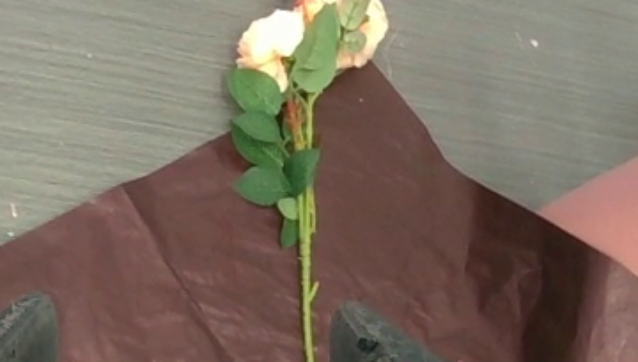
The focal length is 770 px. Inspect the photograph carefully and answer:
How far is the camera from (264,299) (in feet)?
1.782

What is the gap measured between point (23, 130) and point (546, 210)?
390 mm

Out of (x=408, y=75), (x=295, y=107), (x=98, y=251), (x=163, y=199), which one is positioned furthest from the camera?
(x=408, y=75)

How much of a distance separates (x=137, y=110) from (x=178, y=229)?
102 millimetres

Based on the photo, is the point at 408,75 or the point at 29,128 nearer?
the point at 29,128

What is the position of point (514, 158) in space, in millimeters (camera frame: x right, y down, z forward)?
(168, -18, 708)

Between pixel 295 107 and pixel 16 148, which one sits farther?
pixel 295 107

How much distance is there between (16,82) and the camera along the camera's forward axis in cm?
54.1

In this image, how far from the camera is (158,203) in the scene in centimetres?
54.0

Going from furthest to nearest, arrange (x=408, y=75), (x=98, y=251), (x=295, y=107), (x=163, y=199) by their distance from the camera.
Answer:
(x=408, y=75), (x=295, y=107), (x=163, y=199), (x=98, y=251)

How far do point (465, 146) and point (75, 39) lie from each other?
0.342m

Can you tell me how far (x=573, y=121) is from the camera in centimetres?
76.1

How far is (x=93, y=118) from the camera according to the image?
55.4cm

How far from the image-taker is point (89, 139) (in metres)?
0.544

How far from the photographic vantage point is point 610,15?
0.860 metres

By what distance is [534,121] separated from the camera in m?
0.741

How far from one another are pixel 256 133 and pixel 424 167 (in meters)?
0.153

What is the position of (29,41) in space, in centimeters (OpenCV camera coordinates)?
(-22.0, -10.6, 56.1)

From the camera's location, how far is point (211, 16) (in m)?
0.643

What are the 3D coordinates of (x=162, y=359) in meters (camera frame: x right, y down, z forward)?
(-0.103, 0.117, 0.490)

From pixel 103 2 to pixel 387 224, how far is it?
0.942ft

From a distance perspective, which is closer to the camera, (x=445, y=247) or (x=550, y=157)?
(x=445, y=247)

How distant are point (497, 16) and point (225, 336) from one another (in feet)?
1.459
